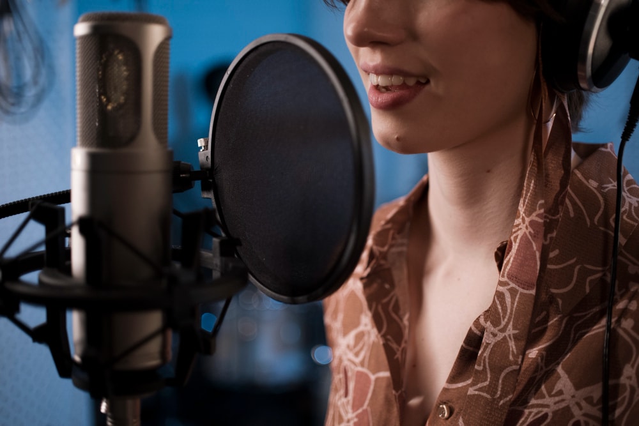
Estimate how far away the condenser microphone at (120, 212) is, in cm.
41.5
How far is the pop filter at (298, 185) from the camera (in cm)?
50.9
